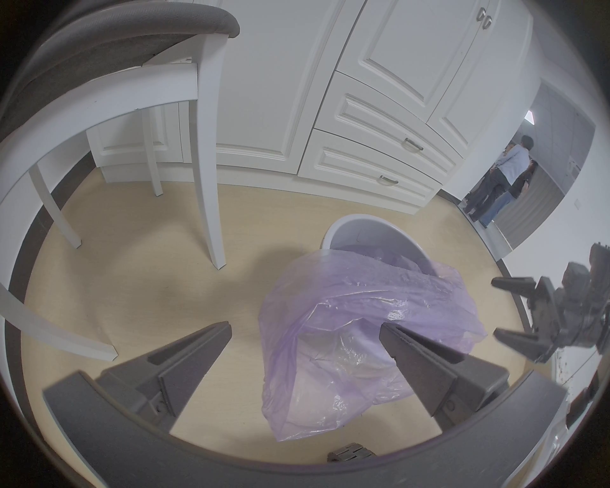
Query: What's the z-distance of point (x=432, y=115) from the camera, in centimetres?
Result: 41.1 centimetres
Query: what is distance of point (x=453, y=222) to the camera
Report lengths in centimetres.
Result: 124.0 centimetres
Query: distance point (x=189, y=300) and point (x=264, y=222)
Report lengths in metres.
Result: 0.309 metres
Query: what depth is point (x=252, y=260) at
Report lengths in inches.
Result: 16.5 inches
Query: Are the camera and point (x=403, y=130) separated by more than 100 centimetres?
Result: No
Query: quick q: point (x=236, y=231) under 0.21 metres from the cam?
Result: No
